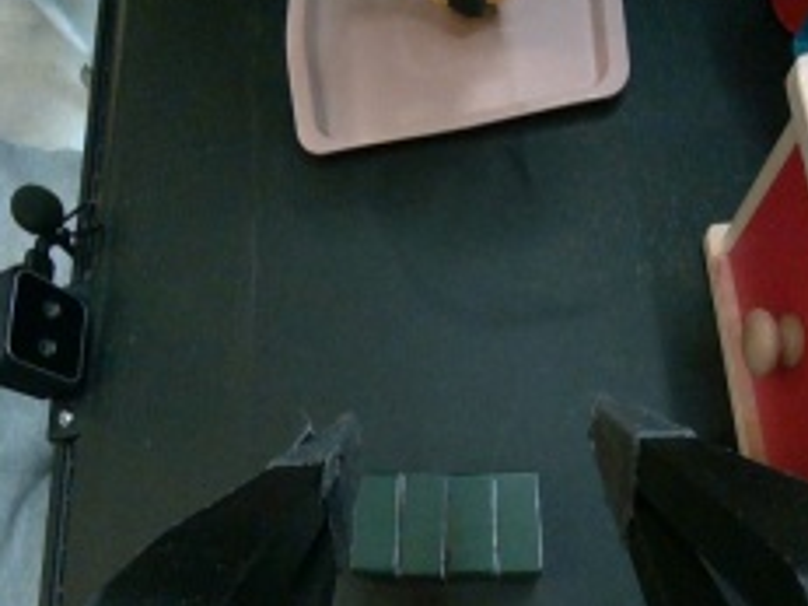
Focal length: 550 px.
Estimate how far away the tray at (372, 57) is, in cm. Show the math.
True size ≈ 22.5 cm
Opposite edges: (289, 44), (619, 3)
Size in the image = √((619 − 289)² + (44 − 3)²) = 333 px
Depth = focal length × true size ÷ size in the image = 550 × 22.5 ÷ 333 = 37.2 cm
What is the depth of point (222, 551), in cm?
8.4
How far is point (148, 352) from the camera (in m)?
0.326
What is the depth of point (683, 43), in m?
0.367
